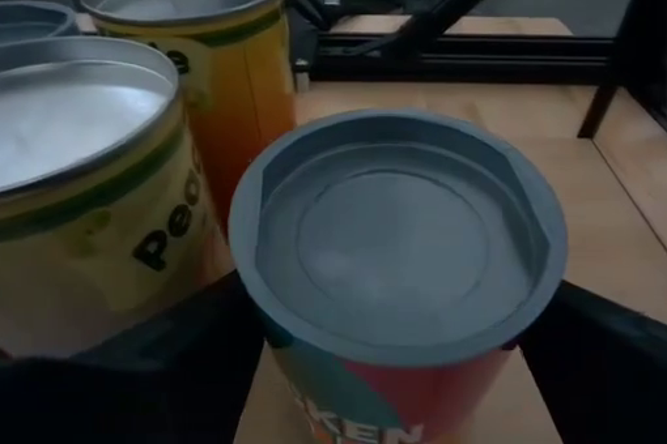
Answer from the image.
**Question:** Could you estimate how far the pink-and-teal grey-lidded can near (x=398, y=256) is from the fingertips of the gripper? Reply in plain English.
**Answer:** Estimated at 27 millimeters.

